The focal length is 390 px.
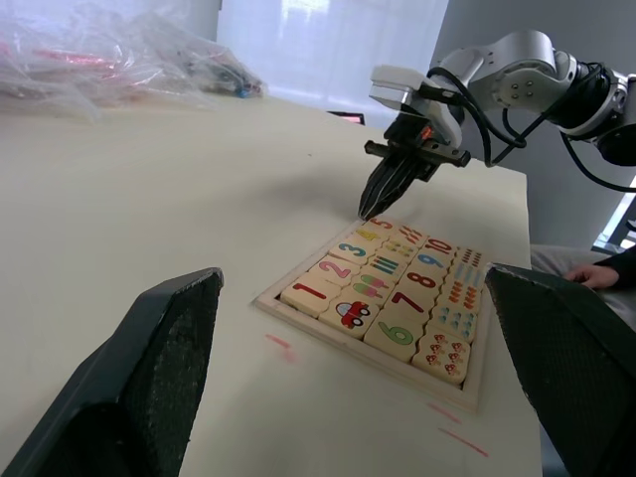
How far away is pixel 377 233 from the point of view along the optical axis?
345 mm

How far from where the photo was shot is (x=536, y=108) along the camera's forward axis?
38.2 centimetres

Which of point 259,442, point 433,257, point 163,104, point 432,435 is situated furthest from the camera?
point 163,104

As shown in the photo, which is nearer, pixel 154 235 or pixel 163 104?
pixel 154 235

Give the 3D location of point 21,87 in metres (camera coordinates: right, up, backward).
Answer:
(-0.326, 0.163, -0.422)

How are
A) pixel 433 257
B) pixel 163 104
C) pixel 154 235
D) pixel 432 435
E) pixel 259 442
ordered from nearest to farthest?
pixel 259 442, pixel 432 435, pixel 154 235, pixel 433 257, pixel 163 104

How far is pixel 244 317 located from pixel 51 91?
414 millimetres

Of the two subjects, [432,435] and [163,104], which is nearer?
[432,435]

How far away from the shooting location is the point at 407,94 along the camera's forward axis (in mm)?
322

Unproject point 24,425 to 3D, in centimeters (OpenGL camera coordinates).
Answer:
(-10.3, -6.6, -13.5)

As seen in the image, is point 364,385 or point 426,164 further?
point 426,164

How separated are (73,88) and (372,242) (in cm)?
41.6

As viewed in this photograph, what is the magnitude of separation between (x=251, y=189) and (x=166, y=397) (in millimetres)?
321

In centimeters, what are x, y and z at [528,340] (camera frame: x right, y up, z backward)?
(4.5, -2.2, -8.3)

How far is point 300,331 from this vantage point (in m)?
0.211

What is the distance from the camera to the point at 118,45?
55.9 cm

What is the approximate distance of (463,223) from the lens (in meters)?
0.429

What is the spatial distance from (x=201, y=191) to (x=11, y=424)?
0.776 ft

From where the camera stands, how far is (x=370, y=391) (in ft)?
0.607

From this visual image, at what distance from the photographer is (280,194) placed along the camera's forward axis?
1.257 feet

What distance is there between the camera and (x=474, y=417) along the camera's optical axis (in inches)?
7.29

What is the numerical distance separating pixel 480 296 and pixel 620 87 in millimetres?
265

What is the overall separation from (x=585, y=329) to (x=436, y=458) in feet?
0.399
